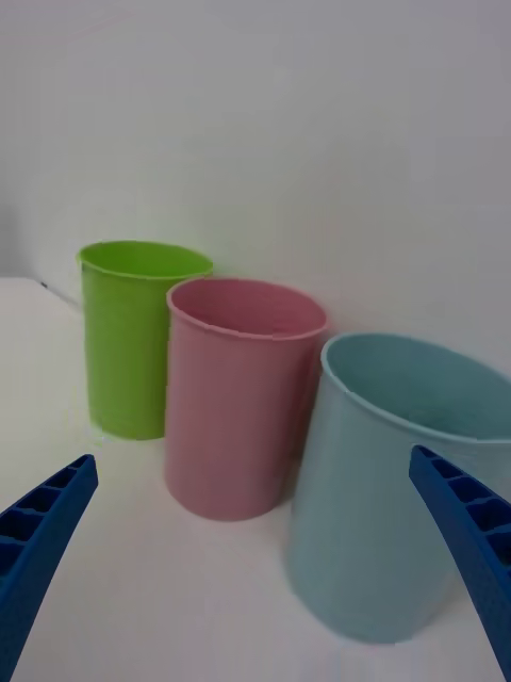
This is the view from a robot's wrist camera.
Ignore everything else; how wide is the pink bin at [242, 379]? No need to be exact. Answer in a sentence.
The breadth of the pink bin at [242, 379] is about 0.15 meters.
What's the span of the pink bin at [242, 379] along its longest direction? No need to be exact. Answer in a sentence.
Lengthwise, the pink bin at [242, 379] comes in at around 0.26 meters.
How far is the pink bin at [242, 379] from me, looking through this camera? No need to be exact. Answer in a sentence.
The pink bin at [242, 379] has a depth from the camera of 0.37 meters.
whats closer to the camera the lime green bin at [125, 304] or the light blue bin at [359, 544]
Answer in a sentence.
Looking at the lime green bin at [125, 304] and the light blue bin at [359, 544], the camera sits closer to the light blue bin.
